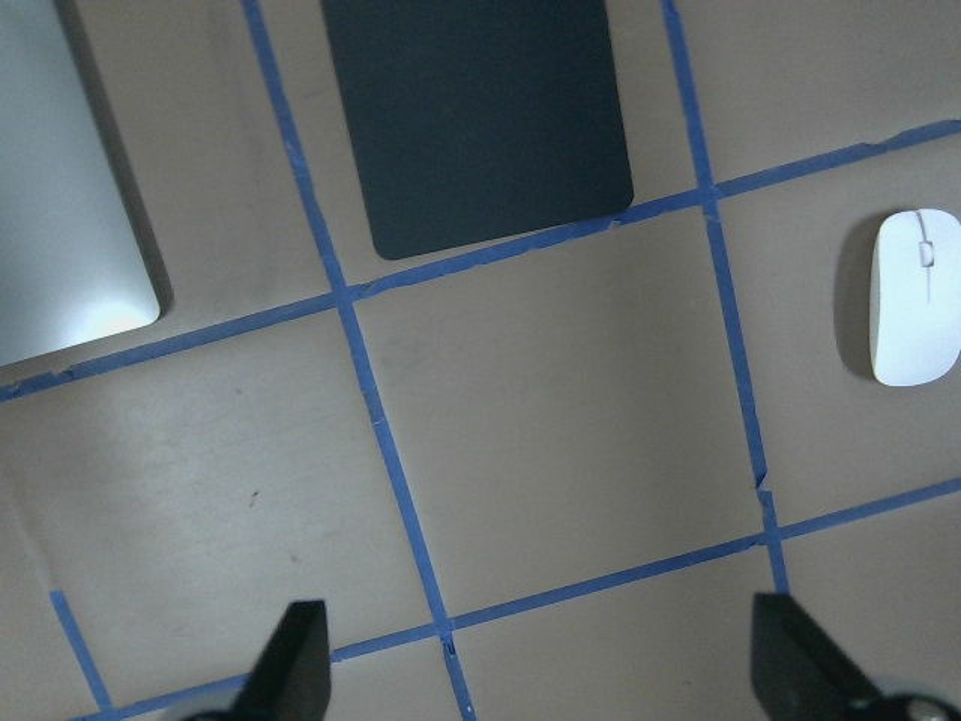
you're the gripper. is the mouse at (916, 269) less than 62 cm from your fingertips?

Yep

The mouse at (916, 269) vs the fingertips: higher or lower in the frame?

Higher

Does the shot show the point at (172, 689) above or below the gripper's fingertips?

Below

